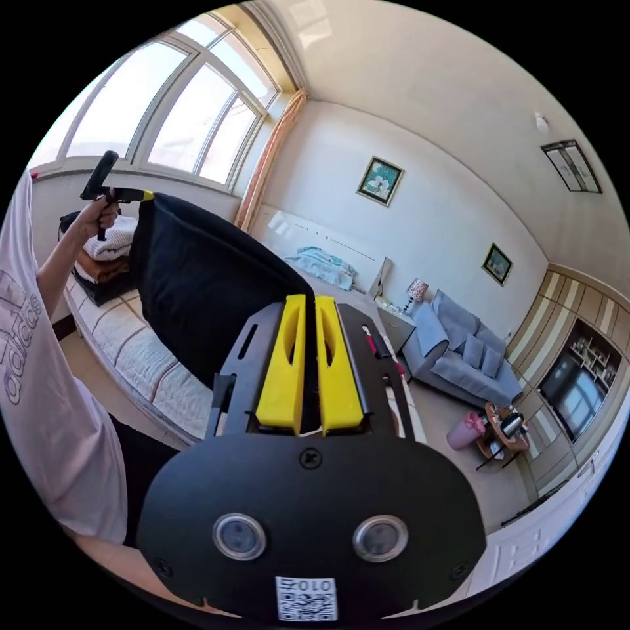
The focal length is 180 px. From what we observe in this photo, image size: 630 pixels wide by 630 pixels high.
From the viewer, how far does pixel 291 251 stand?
8.607 feet

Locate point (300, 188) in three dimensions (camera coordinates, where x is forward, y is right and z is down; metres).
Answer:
(2.283, -0.215, -1.923)

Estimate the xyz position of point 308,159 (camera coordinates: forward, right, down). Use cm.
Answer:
(207.2, -9.0, -233.7)

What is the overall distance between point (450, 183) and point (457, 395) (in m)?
3.083

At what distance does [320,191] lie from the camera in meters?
2.265

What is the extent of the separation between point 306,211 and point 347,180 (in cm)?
75.3

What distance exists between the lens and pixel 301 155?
80.55 inches

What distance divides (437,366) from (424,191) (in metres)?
2.405

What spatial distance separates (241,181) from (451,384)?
400.2 centimetres

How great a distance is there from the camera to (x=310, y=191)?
7.486 ft

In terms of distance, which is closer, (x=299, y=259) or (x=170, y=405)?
(x=170, y=405)

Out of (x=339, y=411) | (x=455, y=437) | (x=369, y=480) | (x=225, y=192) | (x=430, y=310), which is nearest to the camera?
(x=369, y=480)

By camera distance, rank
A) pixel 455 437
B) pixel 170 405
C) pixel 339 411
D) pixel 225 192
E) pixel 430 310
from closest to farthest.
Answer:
pixel 339 411
pixel 170 405
pixel 455 437
pixel 225 192
pixel 430 310

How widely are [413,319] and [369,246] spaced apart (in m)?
1.248

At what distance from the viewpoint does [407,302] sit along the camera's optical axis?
8.590 ft

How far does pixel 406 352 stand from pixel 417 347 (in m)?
0.233

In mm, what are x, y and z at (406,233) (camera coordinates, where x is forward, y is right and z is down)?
(2293, 1325, -1246)

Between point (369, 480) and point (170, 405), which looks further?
point (170, 405)

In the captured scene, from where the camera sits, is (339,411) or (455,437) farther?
(455,437)

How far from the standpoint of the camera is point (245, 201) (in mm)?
2096

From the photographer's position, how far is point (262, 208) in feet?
8.005

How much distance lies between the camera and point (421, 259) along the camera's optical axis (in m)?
2.371

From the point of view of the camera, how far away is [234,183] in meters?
2.065
